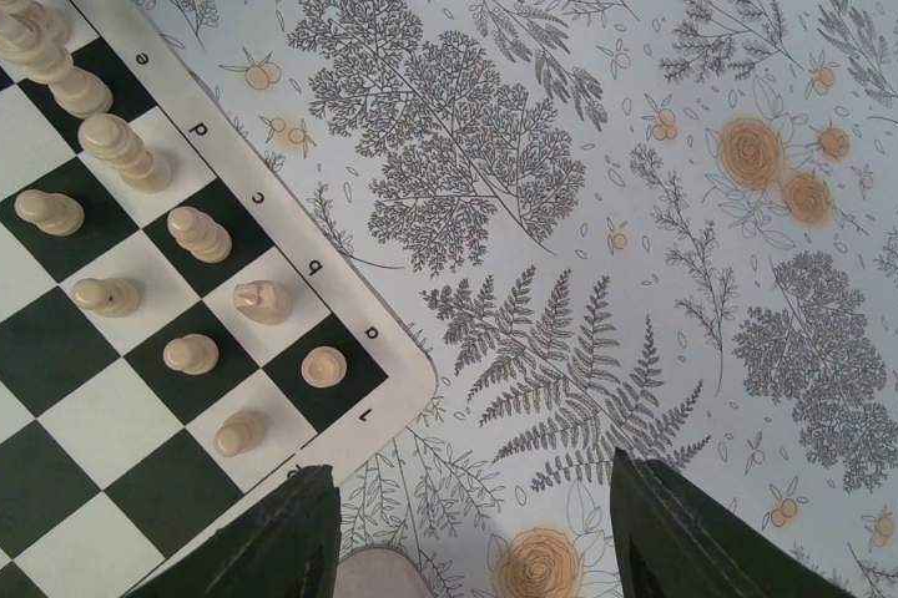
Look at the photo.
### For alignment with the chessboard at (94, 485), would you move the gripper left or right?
left

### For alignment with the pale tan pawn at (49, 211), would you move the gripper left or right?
left

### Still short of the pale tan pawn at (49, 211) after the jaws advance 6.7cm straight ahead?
yes

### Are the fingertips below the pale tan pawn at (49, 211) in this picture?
yes

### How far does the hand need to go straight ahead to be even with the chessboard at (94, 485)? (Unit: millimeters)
around 80mm

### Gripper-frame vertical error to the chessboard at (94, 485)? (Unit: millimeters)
80mm down

